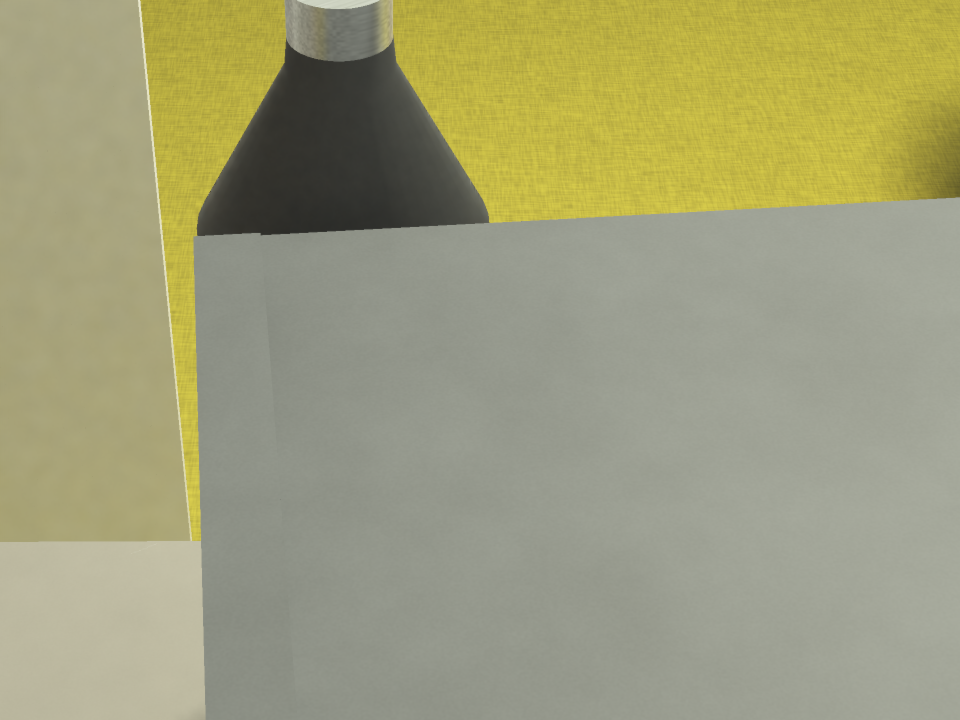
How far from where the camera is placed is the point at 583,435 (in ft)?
1.418

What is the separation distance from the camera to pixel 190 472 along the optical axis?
211.8 centimetres

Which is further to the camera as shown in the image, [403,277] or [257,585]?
[403,277]

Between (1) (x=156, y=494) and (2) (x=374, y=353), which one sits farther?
(1) (x=156, y=494)

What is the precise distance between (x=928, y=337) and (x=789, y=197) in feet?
7.148

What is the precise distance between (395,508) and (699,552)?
68 mm

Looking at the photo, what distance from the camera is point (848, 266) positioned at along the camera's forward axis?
489mm

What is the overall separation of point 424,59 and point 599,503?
2.532 metres

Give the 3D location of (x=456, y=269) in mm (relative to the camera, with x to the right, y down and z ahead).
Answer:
(-6, -24, 484)

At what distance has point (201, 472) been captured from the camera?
0.418 m

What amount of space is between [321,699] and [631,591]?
0.071m

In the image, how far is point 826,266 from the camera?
0.489m

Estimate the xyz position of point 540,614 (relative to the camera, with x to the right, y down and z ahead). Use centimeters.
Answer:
(1.3, 5.3, 38.6)

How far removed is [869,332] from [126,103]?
1060mm

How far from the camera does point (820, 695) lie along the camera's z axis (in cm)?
37.1

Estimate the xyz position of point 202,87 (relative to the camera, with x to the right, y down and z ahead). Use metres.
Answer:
(-0.423, -0.415, 2.806)

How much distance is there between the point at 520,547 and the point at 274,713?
0.227ft

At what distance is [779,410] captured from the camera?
441 millimetres

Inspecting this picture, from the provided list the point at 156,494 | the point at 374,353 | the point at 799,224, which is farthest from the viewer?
the point at 156,494

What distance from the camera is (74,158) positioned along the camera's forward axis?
57.74 inches

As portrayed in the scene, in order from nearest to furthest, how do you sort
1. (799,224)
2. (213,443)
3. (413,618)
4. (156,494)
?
1. (413,618)
2. (213,443)
3. (799,224)
4. (156,494)

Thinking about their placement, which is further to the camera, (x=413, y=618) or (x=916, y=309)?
(x=916, y=309)

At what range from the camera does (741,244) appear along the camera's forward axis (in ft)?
1.628
